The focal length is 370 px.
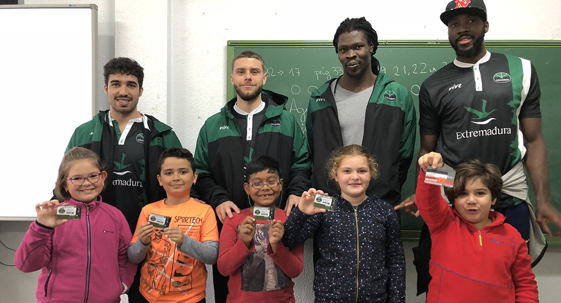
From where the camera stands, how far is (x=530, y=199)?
304cm

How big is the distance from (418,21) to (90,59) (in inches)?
117

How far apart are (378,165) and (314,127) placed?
20.3 inches

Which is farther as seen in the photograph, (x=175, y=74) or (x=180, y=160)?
(x=175, y=74)

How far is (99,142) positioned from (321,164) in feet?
5.09

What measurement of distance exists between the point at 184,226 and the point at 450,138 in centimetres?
173

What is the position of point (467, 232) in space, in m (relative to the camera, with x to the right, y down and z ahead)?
(1.02, 0.44, 2.00)

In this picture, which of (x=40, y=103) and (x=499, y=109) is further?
(x=40, y=103)

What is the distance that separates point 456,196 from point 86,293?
2098mm

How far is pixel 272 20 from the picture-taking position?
345 centimetres

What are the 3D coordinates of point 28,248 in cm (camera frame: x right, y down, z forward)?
(-131, 50, 190)

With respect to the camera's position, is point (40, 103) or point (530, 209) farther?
point (40, 103)

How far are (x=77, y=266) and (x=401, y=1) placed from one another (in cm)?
330

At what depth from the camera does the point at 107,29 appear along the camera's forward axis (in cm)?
347

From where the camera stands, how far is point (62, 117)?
3.27 metres

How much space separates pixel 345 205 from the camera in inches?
82.8

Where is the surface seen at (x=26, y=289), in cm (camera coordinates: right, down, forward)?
(-245, 134, 354)

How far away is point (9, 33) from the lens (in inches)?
130

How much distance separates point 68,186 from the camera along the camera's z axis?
2.12 metres

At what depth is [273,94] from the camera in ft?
9.19

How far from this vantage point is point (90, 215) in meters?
2.12
